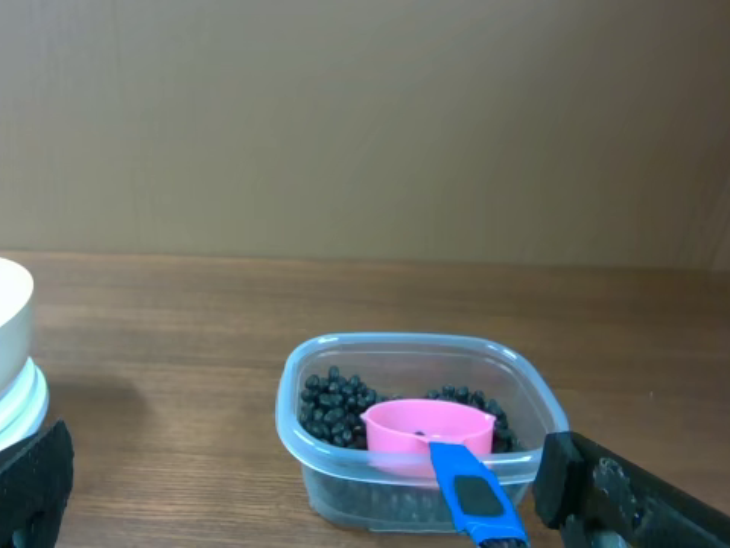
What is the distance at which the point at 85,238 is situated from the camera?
0.597 m

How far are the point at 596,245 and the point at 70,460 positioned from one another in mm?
674

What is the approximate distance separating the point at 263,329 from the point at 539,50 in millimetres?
417

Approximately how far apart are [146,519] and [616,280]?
583 millimetres

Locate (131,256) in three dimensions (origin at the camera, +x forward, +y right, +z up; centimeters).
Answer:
(59.9, -29.7, 2.2)

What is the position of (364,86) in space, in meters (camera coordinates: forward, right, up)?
(0.549, -0.002, 0.209)

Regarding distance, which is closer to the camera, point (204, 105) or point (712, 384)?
point (712, 384)

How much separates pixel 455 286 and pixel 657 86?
0.312m

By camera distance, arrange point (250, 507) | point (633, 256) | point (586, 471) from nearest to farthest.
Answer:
1. point (586, 471)
2. point (250, 507)
3. point (633, 256)

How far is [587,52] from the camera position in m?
0.555

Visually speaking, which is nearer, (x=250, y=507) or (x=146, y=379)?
(x=250, y=507)

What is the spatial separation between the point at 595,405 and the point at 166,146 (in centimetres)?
50.9

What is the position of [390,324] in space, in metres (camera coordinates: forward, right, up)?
(0.501, 0.024, -0.051)

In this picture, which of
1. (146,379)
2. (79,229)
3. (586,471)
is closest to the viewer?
(586,471)

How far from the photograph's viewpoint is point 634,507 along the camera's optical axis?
0.075m

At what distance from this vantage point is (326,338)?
333 mm

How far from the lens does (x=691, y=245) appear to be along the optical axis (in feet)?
2.203

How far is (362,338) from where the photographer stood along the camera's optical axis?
13.36 inches

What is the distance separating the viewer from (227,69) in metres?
0.528

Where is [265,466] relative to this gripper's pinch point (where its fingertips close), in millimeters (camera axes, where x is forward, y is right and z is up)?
(229, -57, -94)

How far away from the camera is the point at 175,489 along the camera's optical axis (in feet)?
0.978

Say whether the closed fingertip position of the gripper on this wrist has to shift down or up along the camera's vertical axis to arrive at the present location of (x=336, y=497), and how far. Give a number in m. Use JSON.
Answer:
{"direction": "down", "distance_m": 0.087}

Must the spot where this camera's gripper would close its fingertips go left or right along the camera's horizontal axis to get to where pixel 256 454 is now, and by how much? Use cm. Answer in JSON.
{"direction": "left", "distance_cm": 6.5}

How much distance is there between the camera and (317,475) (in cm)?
26.3

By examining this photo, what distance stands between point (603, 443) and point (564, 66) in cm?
39.7

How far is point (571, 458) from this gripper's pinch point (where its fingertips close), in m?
0.047

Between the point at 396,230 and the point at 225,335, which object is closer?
the point at 225,335
